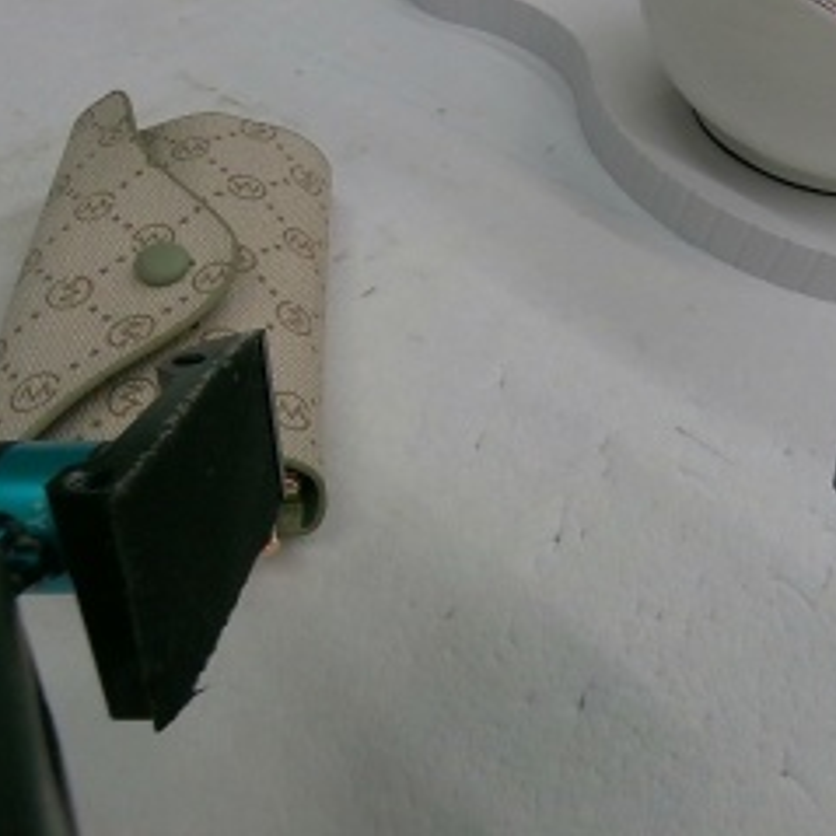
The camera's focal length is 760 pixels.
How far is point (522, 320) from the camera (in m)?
0.194
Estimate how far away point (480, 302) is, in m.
0.196
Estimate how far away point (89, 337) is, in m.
0.134
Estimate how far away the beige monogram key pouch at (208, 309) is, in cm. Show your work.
Real span ≈ 5.8 cm
Edges: (28, 256), (320, 342)
Span in the image = sqrt((320 - 28)^2 + (342 - 256)^2) = 304 px
Distance = focal length * real span / span in the image = 760 * 5.8 / 304 = 14.5 cm
